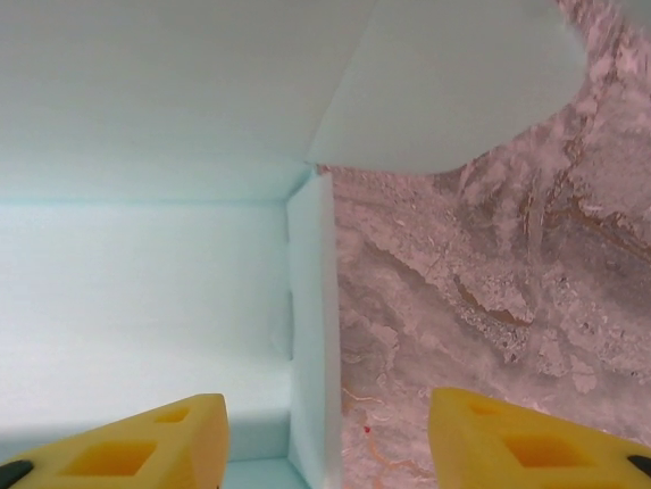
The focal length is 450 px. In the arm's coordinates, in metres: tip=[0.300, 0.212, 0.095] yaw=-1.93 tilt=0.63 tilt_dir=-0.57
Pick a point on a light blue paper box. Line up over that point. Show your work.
Light blue paper box: at (189, 286)
Spot straight below the gripper: (302, 379)
Offset right in the image ≈ -0.041 m
Offset up in the image ≈ 0.034 m
Image right, in the arm's axes = (cos(yaw), sin(yaw)) = (cos(-1.93), sin(-1.93)) = (-0.352, -0.936)
Image up, in the arm's axes = (-sin(yaw), cos(yaw)) = (0.936, -0.352)
Move = offset right × image right + offset up × image up = -0.041 × (-0.352, -0.936) + 0.034 × (0.936, -0.352) = (0.046, 0.026) m
Goal = tip + move = (0.300, 0.212) + (0.046, 0.026) = (0.346, 0.238) m
Length of the move = √(0.046² + 0.026²) = 0.053 m
Lined up already (within 0.02 m)? 0.053 ≥ 0.02, so no
